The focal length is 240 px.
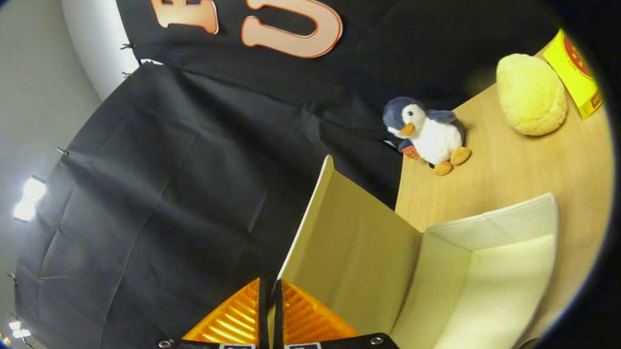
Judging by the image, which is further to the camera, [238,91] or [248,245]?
[238,91]

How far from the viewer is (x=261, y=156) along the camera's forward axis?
0.908 meters

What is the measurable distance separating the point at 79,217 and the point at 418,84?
1.325m

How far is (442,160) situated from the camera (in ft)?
1.604

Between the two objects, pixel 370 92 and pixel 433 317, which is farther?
pixel 370 92

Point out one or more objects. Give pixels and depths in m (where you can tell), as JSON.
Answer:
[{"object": "pale wood-grain table", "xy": [517, 176]}, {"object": "plush penguin", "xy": [429, 133], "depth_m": 0.472}, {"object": "rounded nubbly yellow plush", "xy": [530, 93]}, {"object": "yellow packet", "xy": [577, 73]}]

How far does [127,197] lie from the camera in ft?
2.197

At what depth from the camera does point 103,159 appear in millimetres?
682

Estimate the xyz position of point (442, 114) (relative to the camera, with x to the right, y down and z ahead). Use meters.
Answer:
(0.288, -0.146, 0.440)

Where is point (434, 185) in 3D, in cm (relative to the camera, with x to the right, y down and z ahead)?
(31.5, 2.8, 54.3)

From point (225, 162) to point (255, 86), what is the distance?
1.407 ft

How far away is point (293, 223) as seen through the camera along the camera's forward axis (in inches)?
33.03

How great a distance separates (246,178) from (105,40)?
153.6 cm

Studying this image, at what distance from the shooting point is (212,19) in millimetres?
593

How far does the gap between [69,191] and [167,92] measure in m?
0.679

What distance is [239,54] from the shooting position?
2.549ft

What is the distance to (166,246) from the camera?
0.656m

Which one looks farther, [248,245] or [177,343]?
[248,245]
